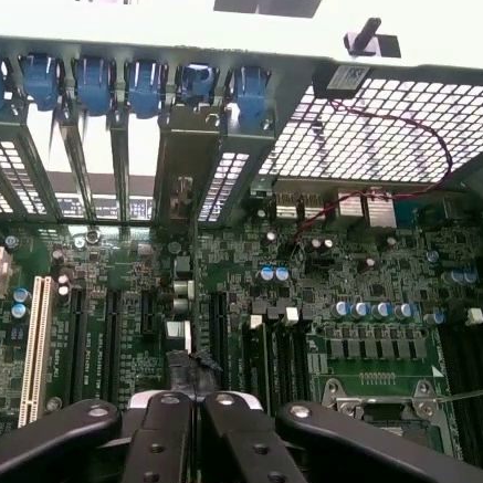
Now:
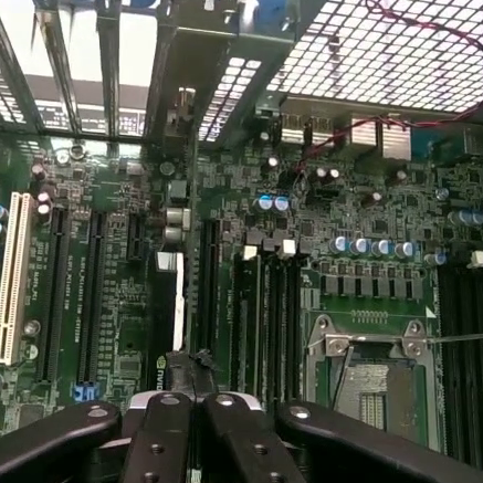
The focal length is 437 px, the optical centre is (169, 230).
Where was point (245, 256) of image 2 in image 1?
[252, 325]
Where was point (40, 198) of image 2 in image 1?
[60, 280]
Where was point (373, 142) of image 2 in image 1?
[359, 213]
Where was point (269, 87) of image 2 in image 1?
[260, 172]
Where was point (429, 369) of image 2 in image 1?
[444, 430]
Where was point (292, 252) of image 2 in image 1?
[295, 319]
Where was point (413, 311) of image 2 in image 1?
[420, 370]
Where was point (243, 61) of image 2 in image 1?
[234, 154]
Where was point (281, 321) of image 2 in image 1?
[291, 386]
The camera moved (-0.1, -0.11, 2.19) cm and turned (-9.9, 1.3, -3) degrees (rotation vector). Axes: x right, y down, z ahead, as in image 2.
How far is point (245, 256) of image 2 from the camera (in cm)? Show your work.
Match in image 1: (252, 325)
Lens distortion: small
Without the rotation = (252, 325) rotated by (9.9, -1.3, 3) degrees = (237, 252)
Parallax in x = 237 - 245 = -8 px, too small to triangulate
Estimated depth ≈ 22.6 cm
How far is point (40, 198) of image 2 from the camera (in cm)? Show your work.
Match in image 1: (60, 280)
Lens distortion: small
Without the rotation = (60, 280) rotated by (9.9, -1.3, 3) degrees = (49, 198)
Parallax in x = 49 - 40 = 9 px, too small to triangulate
Estimated depth ≈ 22.8 cm
